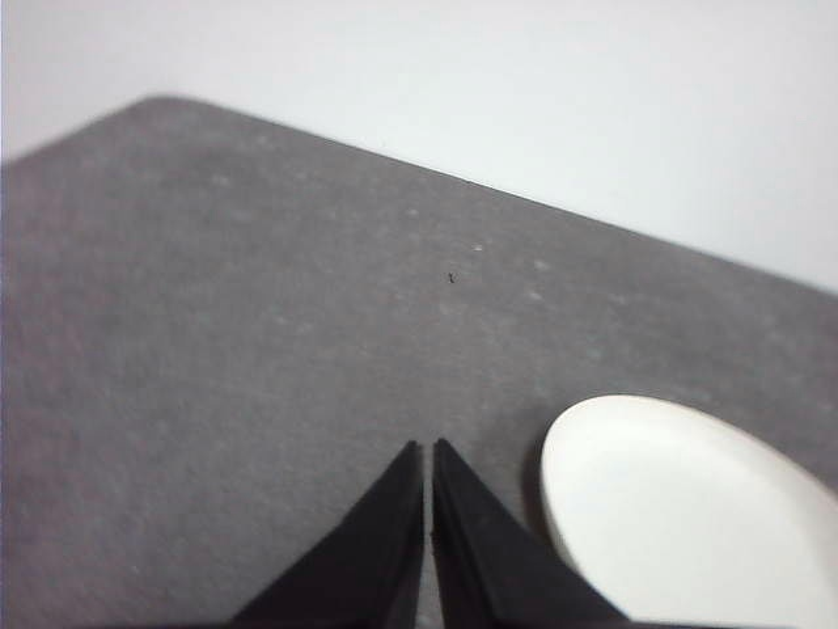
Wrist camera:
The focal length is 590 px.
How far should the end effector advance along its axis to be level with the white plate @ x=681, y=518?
161 mm
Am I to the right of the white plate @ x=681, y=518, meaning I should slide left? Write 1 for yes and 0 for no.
0
